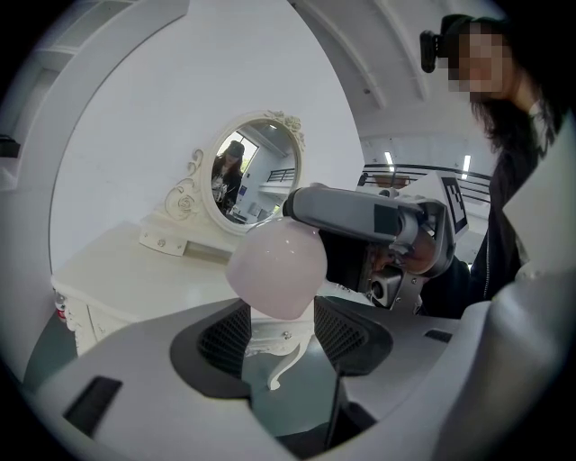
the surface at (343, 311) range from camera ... 6.7 cm
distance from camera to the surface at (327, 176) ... 91.1 cm
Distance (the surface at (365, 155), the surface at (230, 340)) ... 674.0 cm
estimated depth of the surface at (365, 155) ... 489.0 cm
